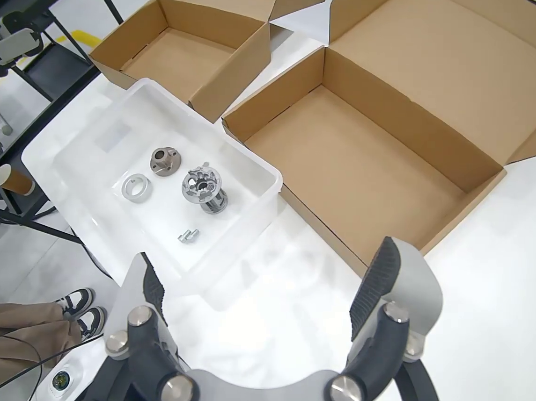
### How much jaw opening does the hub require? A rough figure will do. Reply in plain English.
Around 2 in, I'd say.

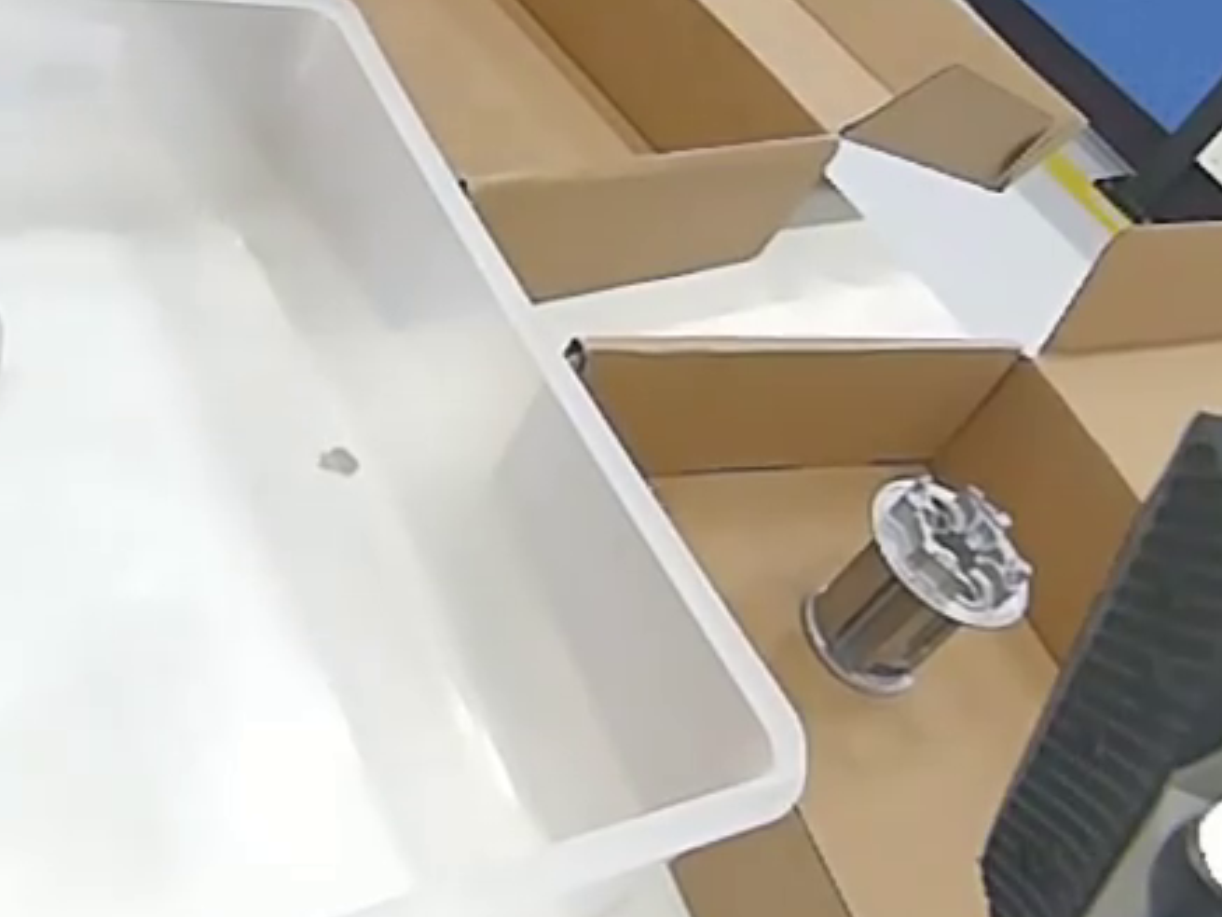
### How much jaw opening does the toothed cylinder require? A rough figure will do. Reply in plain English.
Around 2 in, I'd say.

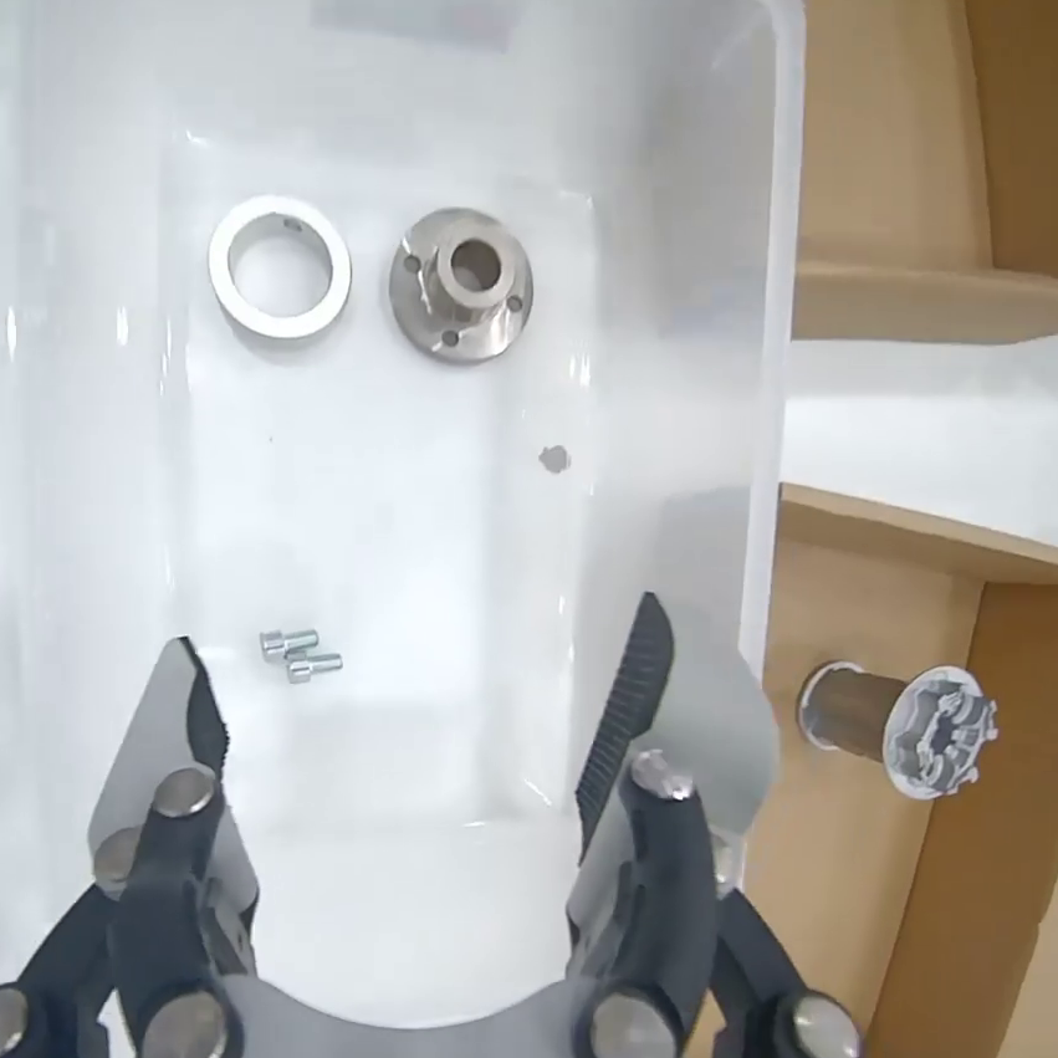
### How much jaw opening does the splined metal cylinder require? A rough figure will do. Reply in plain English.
Around 2 in, I'd say.

